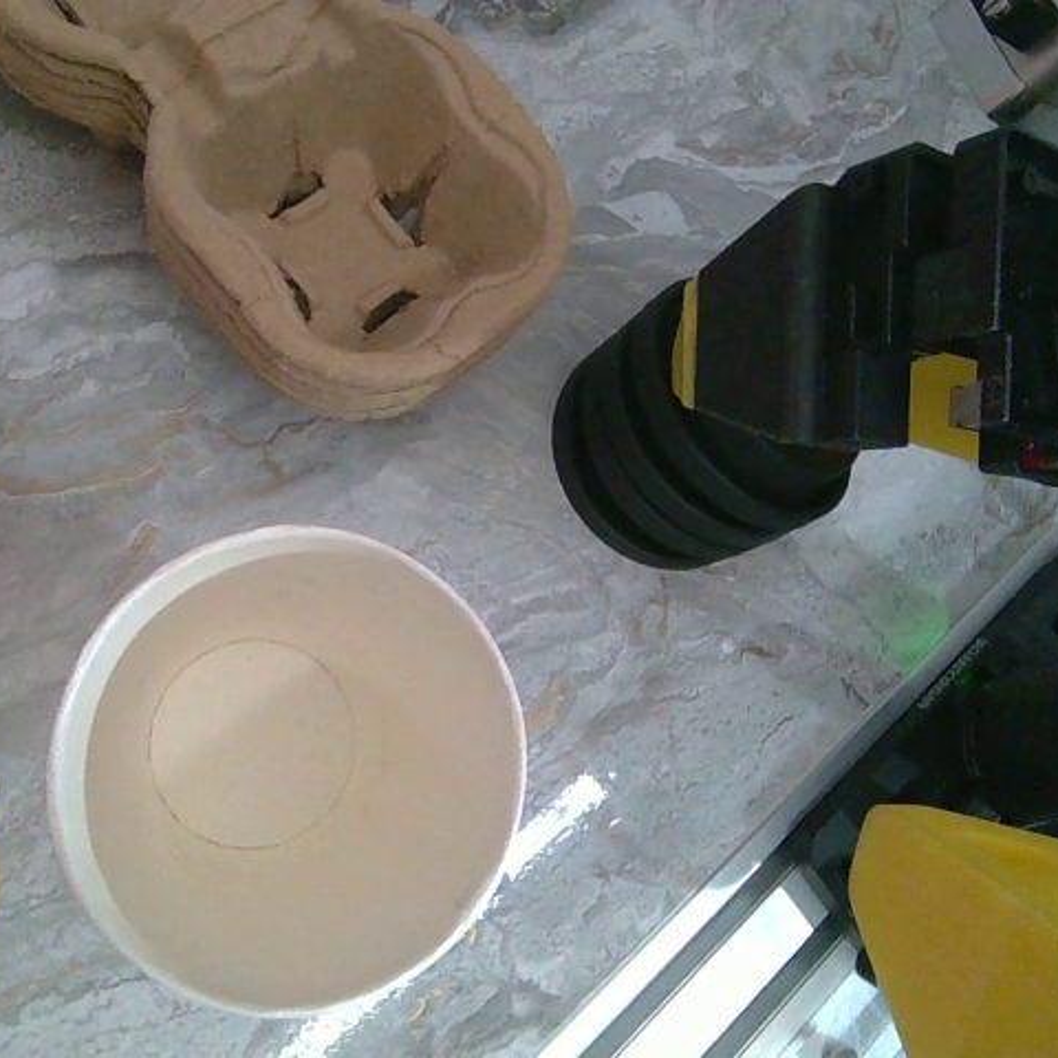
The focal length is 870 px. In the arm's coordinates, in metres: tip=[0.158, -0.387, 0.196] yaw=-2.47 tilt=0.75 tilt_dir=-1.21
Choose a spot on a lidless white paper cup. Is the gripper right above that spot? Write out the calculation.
Lidless white paper cup: pixel (289, 763)
Where the gripper would land: (259, 793)
Error right in the picture ≈ 0.008 m
Error up in the picture ≈ 0.009 m
Picture right, in the arm's axes = (cos(yaw), sin(yaw)) = (cos(-2.47), sin(-2.47)) = (-0.783, -0.622)
Picture up, in the arm's axes = (-sin(yaw), cos(yaw)) = (0.622, -0.783)
Move = error right × picture right + error up × picture up = 0.008 × (-0.783, -0.622) + 0.009 × (0.622, -0.783) = (-0.001, -0.012) m
Target = tip + move = (0.158, -0.387) + (-0.001, -0.012) = (0.157, -0.399) m
Length of the move = √((-0.001)² + (-0.012)²) = 0.012 m
Lined up (within 0.02 m)? 0.012 < 0.02, so yes
